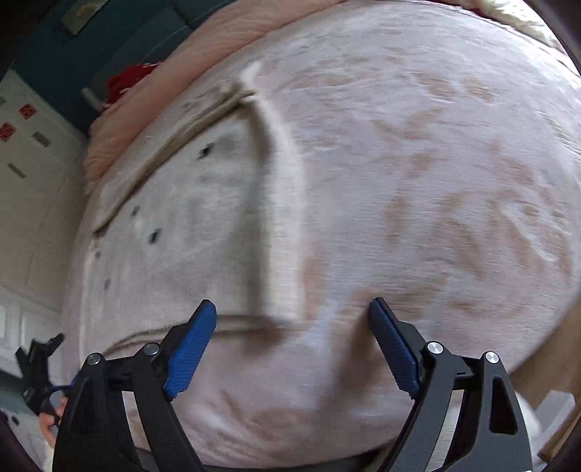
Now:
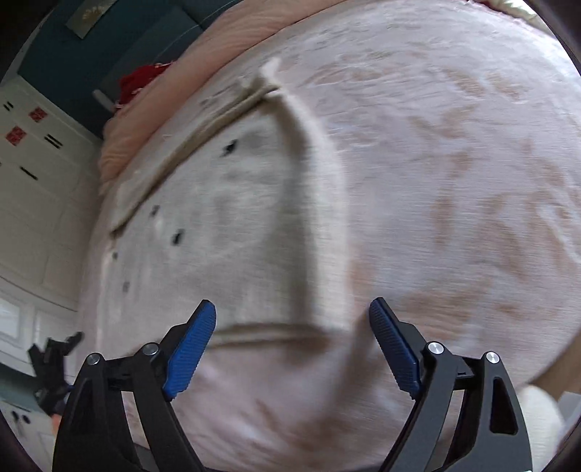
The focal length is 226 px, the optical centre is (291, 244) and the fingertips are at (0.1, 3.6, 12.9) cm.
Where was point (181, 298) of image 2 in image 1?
[156, 294]
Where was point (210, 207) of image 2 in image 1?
[184, 208]
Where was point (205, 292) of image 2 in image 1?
[179, 288]
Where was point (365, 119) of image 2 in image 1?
[331, 123]
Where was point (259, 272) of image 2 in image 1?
[223, 268]
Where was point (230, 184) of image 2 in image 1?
[203, 186]
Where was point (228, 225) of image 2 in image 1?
[199, 225]
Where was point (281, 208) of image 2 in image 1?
[245, 208]
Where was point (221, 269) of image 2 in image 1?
[192, 266]
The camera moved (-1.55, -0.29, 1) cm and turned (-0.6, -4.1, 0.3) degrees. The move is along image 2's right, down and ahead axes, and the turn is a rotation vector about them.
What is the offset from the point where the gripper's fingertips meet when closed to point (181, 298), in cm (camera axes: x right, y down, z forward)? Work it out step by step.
In image 1: (156, 294)
Lens distortion: too large to triangulate
Estimated depth ~ 17.6 cm
Right of the camera ~ -9.7 cm
Down from the camera ~ 4.8 cm
Offset = (right, down, depth) - fingertips = (-9.7, 4.8, 17.6) - (0.1, 3.6, 12.9) = (-9.8, 1.2, 4.7) cm
Between the fingers? no
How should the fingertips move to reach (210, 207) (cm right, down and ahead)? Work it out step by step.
In image 1: (184, 208)
Lens distortion: small
Corrected for the turn = (184, 208) rotated by (0.6, 4.1, -0.3) degrees = (203, 207)
Parallax in x = 203 - 210 = -7 px, too small to triangulate
Estimated depth ~ 20.4 cm
Right of the camera ~ -7.8 cm
Down from the camera ~ -3.5 cm
Offset = (right, down, depth) - fingertips = (-7.8, -3.5, 20.4) - (0.1, 3.6, 12.9) = (-7.9, -7.1, 7.5) cm
Between the fingers? no
